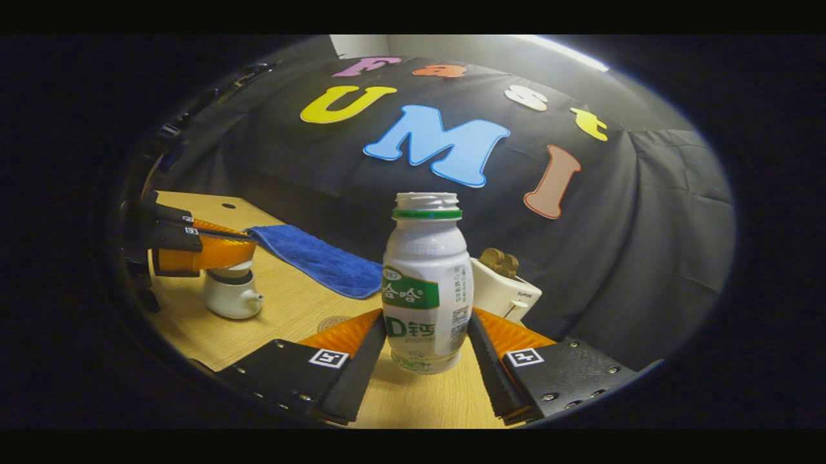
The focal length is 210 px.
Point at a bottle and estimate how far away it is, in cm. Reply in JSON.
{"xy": [428, 271], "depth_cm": 10.5}
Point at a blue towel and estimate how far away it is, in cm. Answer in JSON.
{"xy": [342, 271], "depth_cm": 41.0}
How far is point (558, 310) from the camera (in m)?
0.540
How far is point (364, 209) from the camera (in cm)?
60.0
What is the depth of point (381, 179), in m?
0.567
